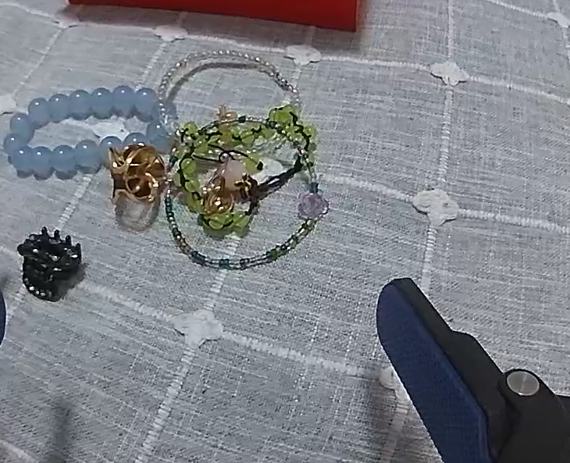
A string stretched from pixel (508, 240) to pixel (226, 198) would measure 4.4 inches.
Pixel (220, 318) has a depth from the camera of 6.5 inches.
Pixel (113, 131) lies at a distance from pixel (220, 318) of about 4.0 inches.
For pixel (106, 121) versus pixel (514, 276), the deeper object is pixel (106, 121).
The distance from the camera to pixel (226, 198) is 7.3 inches.
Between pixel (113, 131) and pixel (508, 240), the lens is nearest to pixel (508, 240).
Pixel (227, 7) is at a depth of 9.1 inches.
